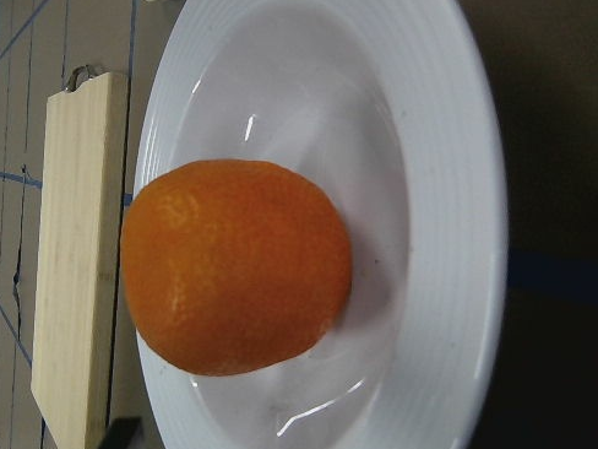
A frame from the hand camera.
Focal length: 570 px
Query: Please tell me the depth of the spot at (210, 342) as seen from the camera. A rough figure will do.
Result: 6in.
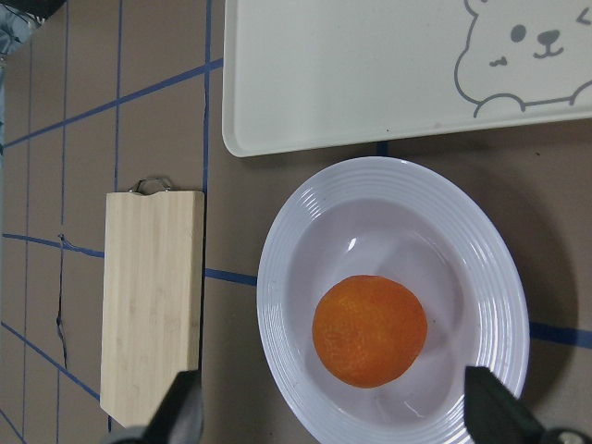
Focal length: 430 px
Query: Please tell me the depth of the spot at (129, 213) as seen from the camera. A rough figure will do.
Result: 23in.
